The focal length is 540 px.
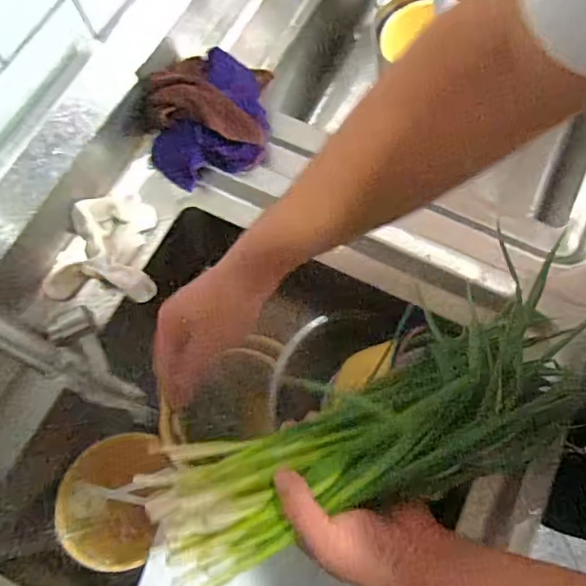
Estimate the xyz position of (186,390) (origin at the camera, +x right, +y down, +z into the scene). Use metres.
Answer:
(-0.096, 0.090, 0.519)

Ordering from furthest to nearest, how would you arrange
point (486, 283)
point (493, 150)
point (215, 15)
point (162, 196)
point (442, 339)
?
1. point (215, 15)
2. point (162, 196)
3. point (486, 283)
4. point (442, 339)
5. point (493, 150)

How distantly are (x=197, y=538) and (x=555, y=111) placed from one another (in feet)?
1.330

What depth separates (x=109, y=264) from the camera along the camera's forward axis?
0.598m

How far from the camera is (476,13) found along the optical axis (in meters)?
0.336

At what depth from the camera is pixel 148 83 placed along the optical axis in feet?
2.006

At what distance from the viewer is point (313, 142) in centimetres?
69.2

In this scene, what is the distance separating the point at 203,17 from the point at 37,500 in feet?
1.995

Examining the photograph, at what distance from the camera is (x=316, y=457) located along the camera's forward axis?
407 mm

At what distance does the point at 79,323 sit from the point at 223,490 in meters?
0.247

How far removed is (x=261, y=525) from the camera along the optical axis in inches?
16.28

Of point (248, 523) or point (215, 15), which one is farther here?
point (215, 15)

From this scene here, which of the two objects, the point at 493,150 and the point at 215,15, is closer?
the point at 493,150

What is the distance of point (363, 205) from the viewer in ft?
1.377

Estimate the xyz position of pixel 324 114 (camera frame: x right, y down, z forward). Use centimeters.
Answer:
(5.2, -28.8, 87.5)

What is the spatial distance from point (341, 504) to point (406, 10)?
2.539 ft

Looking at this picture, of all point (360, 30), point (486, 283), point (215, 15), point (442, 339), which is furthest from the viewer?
point (360, 30)

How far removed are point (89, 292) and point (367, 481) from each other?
1.241ft

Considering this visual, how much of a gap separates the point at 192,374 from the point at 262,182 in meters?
0.247

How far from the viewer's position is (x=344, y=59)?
89.0 centimetres

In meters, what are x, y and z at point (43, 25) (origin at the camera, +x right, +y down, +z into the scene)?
(-0.230, -0.250, 0.534)

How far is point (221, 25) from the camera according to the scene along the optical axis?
699 millimetres
